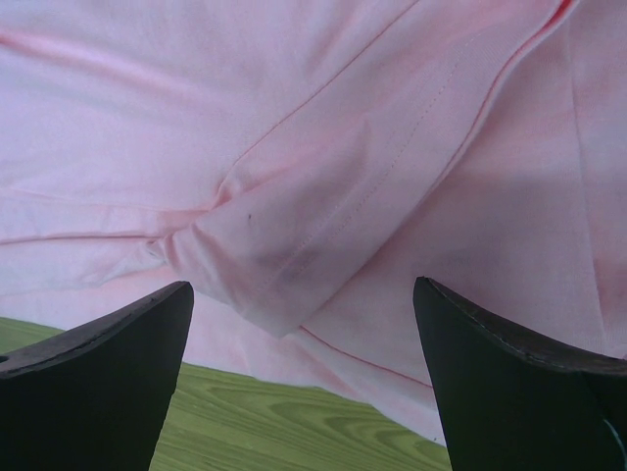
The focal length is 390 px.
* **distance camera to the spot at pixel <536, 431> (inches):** 2.7
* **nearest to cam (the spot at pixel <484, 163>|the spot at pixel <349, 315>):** spot at pixel <484, 163>
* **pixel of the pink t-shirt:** <323, 147>
